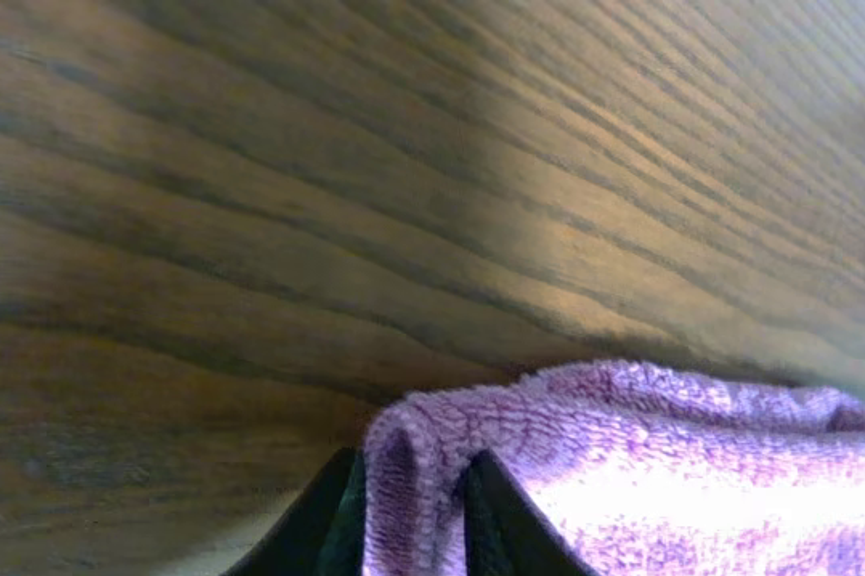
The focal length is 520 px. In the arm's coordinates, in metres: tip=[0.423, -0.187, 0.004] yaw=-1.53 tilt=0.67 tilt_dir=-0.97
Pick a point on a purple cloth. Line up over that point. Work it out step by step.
Purple cloth: pixel (692, 474)
Spot straight below the gripper: (404, 474)
Gap right in the picture ≈ 0.081 m
Gap up in the picture ≈ -0.017 m
Picture right, in the arm's axes = (cos(yaw), sin(yaw)) = (cos(-1.53), sin(-1.53)) = (0.041, -0.999)
Picture up, in the arm's axes = (-sin(yaw), cos(yaw)) = (0.999, 0.041)
Move = gap right × picture right + gap up × picture up = 0.081 × (0.041, -0.999) + (-0.017) × (0.999, 0.041) = (-0.014, -0.082) m
New position = tip + move = (0.423, -0.187) + (-0.014, -0.082) = (0.409, -0.269) m
Length of the move = √((-0.014)² + (-0.082)²) = 0.083 m
Lined up before the move (within 0.02 m)? 0.083 ≥ 0.02, so no
